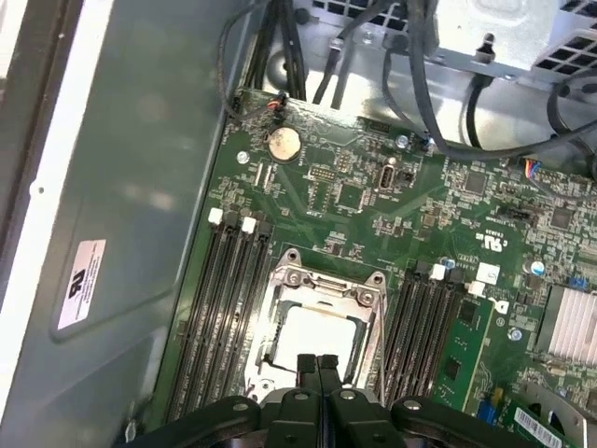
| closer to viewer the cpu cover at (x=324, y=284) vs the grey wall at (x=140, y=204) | The grey wall |
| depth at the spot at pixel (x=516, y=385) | 231 mm |
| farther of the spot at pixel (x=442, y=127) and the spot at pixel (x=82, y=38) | The spot at pixel (x=442, y=127) |
